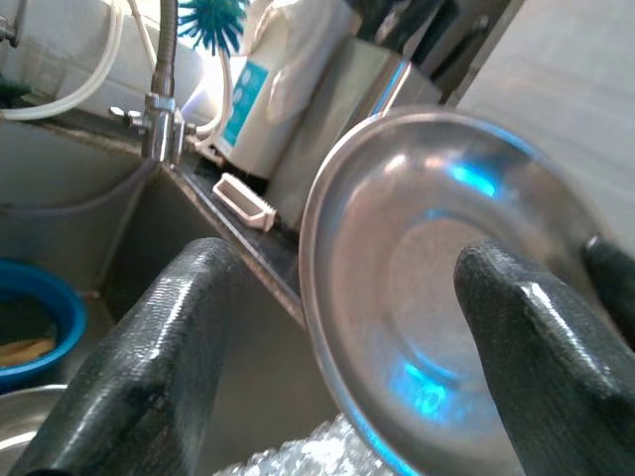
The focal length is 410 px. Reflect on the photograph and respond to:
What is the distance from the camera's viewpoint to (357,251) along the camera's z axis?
188 millimetres

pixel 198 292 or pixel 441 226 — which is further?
pixel 441 226

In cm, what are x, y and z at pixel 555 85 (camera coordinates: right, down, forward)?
(32.8, -20.5, 54.6)

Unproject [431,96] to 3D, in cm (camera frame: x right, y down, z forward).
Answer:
(13.2, -16.2, 46.8)

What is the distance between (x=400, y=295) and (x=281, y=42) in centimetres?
37.6

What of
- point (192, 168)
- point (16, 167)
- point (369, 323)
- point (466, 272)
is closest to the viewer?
point (466, 272)

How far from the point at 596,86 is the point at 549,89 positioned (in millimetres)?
56

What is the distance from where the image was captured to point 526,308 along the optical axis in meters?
0.07

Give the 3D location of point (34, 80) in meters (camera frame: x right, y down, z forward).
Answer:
(-0.289, -0.153, 0.394)

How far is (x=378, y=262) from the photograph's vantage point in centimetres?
19.2

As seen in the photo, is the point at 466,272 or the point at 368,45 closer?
the point at 466,272

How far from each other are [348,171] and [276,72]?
1.030 feet

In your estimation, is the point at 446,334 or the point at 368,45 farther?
the point at 368,45

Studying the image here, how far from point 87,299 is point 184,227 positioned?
0.20m

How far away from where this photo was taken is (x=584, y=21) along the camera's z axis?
532 mm

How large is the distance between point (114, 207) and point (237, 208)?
174 mm

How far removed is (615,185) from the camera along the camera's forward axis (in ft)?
1.63

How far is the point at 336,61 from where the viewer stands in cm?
45.2

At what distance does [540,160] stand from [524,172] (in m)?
0.01

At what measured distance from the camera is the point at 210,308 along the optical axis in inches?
2.96

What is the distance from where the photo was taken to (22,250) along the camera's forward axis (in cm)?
43.7

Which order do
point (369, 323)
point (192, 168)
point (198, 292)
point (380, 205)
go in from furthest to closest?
1. point (192, 168)
2. point (380, 205)
3. point (369, 323)
4. point (198, 292)

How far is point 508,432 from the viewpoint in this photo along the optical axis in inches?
2.98
